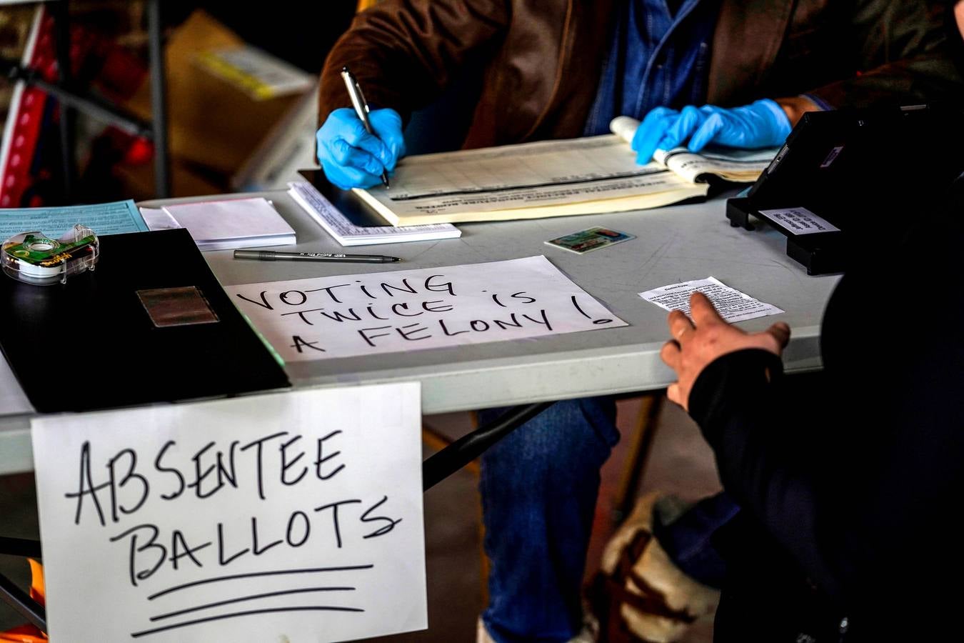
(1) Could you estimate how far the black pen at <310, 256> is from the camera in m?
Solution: 1.42 metres
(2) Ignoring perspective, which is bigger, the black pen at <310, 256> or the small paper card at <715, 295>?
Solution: the black pen
